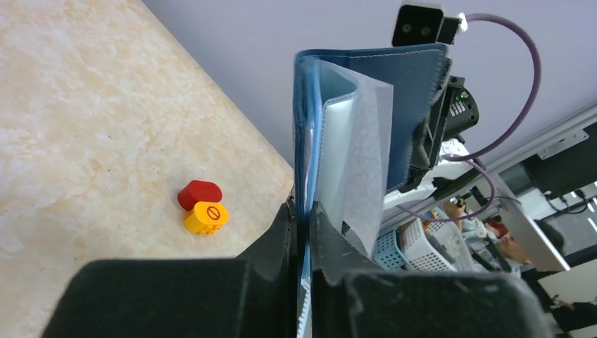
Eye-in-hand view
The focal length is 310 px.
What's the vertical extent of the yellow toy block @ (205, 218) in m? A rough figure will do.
0.03 meters
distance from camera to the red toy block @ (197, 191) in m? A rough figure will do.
0.47 meters
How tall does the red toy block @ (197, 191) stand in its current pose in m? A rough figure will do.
0.03 meters
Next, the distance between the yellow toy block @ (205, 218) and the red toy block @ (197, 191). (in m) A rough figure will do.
0.05 meters
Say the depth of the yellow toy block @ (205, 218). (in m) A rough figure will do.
0.45 meters
